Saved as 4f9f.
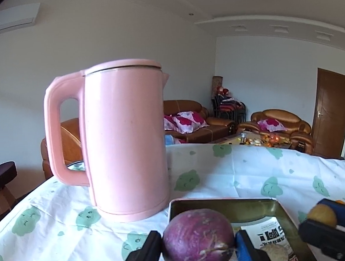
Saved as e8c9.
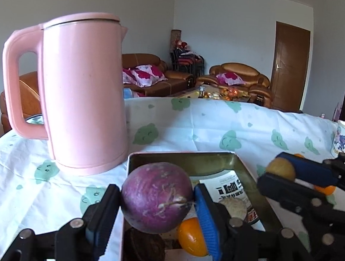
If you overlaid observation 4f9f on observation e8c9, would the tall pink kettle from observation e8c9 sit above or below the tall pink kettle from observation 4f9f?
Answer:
above
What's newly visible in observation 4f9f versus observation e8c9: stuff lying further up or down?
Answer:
up
